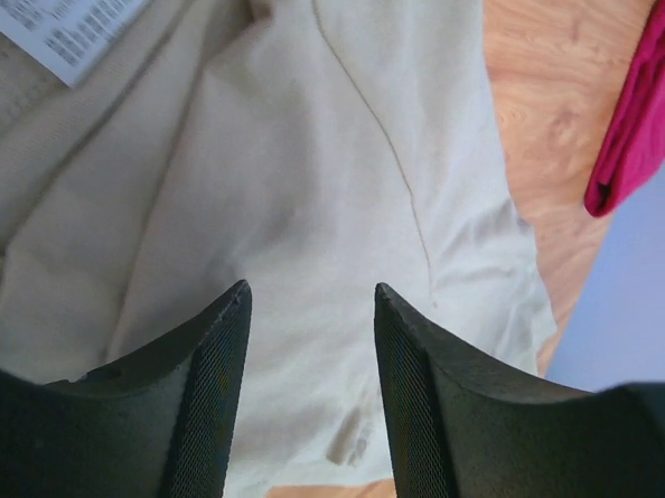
Query: Which way, and how far, should the hand shift sideways to be centered on the white label in millimetres?
Result: To be in line with the white label, the fingertips should slide 52 millimetres left.
Query: How far does the TCP still need to travel forward to reach the level of the cloth at (286, 131) in millimetres?
Result: Along the tool axis, the cloth at (286, 131) sits beyond the tool tip by 35 millimetres.
Query: Is the gripper's aim off the cloth at (286, 131) by no more than 20 millimetres?
Result: No.
